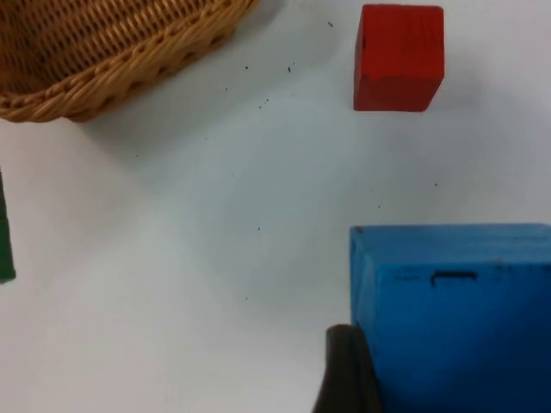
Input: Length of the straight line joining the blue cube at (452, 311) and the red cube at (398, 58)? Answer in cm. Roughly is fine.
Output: 25 centimetres
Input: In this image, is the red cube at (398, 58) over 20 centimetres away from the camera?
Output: yes
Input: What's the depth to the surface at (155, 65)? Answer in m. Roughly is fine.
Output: 0.33 metres
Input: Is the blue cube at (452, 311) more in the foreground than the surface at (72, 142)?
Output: yes
